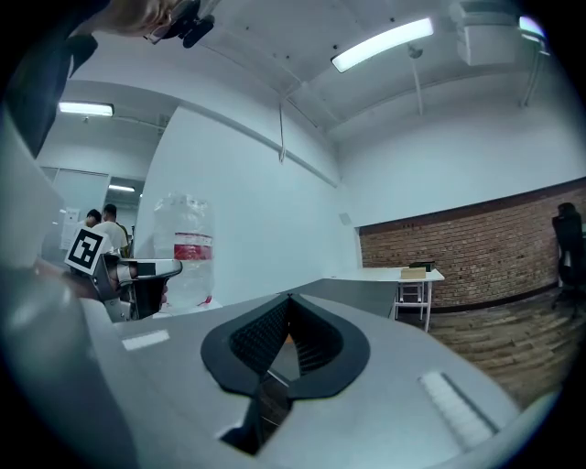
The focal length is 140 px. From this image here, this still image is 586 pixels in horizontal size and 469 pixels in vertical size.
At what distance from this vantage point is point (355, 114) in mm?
1611

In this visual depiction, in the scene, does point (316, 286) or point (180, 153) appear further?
point (316, 286)

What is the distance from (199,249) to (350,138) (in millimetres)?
2684

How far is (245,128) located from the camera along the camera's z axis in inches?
38.22

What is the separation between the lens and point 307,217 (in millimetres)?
1427

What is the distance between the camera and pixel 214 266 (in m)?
0.743

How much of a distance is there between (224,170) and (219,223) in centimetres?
36.4

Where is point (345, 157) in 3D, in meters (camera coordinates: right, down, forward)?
(0.909, -1.243, 2.119)

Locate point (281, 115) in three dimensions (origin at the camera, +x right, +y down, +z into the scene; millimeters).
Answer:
(-121, -1296, 1311)

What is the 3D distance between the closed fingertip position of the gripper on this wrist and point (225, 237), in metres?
0.818

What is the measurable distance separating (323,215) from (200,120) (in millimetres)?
1530

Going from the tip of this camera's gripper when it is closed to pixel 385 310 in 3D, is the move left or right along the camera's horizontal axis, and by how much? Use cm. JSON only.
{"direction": "right", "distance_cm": 44.8}

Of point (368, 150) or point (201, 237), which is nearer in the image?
point (201, 237)

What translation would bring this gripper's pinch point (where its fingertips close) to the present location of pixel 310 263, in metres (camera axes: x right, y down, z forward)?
(0.194, 0.283, 1.261)

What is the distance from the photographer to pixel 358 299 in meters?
0.740

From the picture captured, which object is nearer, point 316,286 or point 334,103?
point 316,286

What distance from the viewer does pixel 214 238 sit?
0.765 metres

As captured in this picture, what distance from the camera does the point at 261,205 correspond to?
1.039 m

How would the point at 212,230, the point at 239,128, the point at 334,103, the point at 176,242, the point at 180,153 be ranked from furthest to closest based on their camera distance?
the point at 334,103, the point at 239,128, the point at 180,153, the point at 212,230, the point at 176,242

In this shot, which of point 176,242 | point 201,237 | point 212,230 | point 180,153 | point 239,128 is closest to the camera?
point 176,242

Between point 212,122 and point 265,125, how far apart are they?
510mm

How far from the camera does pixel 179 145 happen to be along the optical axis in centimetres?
62.6

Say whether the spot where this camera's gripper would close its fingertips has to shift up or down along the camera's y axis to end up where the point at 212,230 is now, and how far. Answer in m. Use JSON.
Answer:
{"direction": "up", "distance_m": 0.052}

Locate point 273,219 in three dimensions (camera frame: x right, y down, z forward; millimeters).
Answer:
(-153, -86, 1105)

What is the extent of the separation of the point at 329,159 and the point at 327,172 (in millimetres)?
304

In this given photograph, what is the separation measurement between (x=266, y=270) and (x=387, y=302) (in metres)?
0.803

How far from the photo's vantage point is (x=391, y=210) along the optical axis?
1.618m
